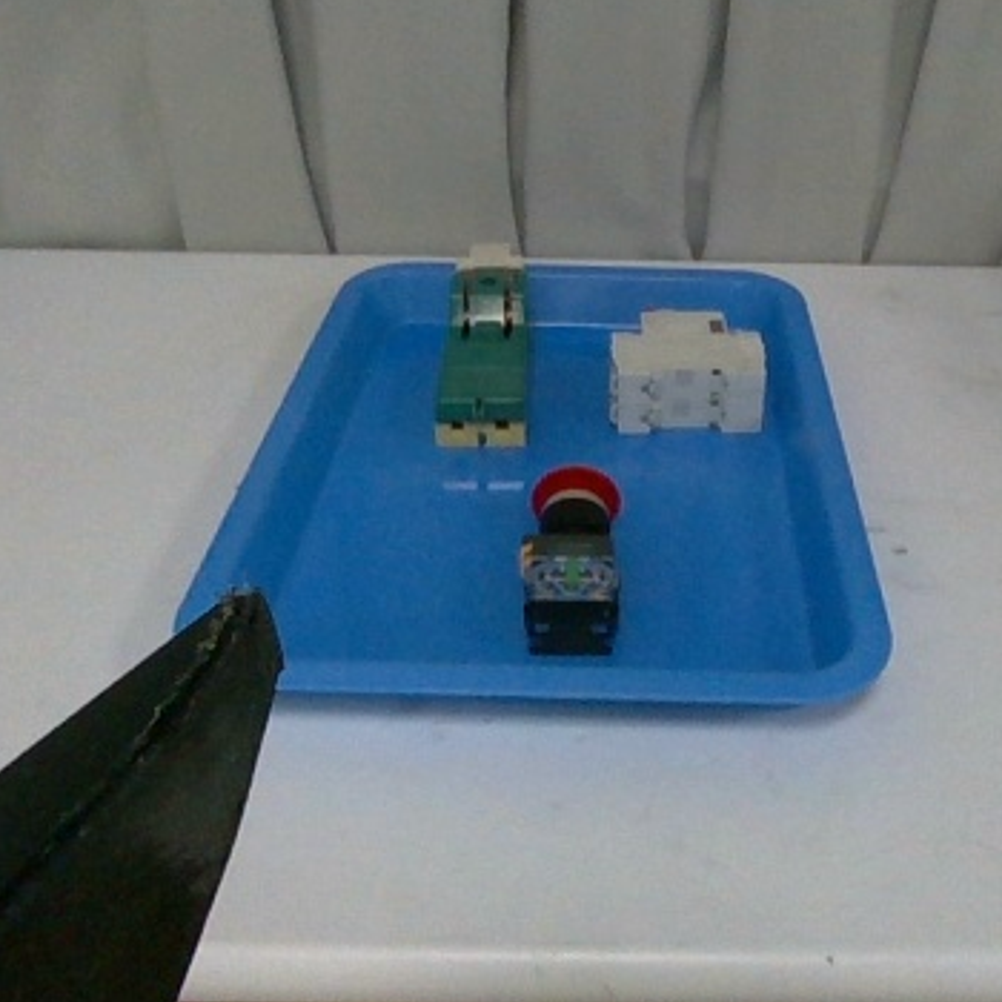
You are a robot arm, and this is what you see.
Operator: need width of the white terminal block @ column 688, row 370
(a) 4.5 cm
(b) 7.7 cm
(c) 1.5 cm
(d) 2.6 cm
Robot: b
